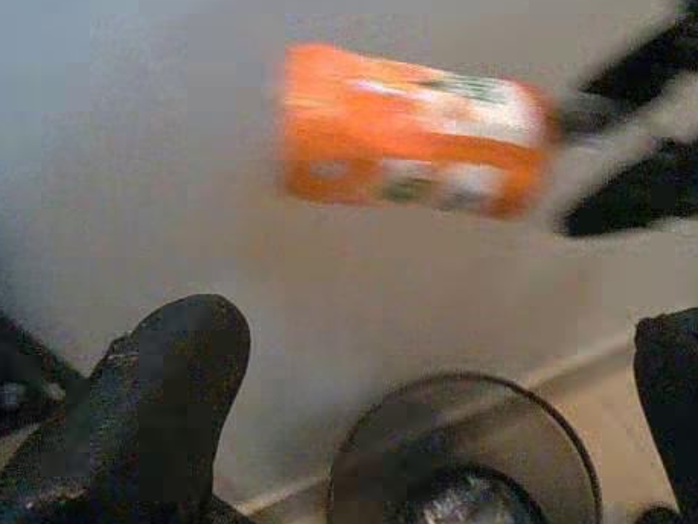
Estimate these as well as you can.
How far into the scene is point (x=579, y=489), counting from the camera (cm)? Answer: 61.7
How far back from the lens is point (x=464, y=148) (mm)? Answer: 221
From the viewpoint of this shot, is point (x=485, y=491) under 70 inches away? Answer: yes
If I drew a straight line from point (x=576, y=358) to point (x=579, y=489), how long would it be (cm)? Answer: 25.8
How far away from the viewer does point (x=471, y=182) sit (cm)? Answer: 22.7
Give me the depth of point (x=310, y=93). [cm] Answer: 21.5
